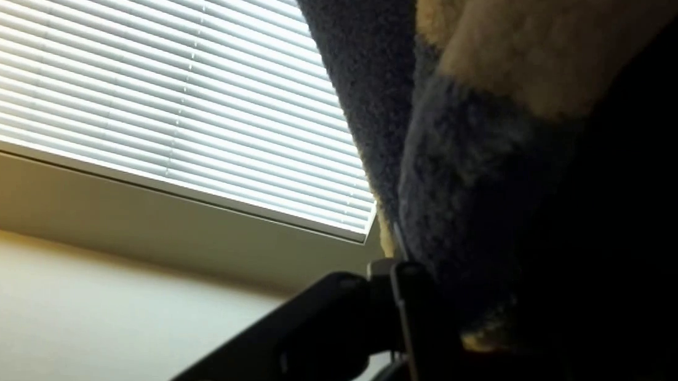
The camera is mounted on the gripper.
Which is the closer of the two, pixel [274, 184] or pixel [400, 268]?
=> Pixel [400, 268].
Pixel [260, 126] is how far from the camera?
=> About 106.9 centimeters.
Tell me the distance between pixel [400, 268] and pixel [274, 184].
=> About 100.4 centimeters.
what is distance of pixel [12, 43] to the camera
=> About 103.1 centimeters.
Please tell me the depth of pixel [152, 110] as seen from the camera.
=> About 106.2 centimeters.
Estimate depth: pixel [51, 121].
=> About 107.6 centimeters.
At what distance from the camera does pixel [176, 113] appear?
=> About 106.5 centimeters.
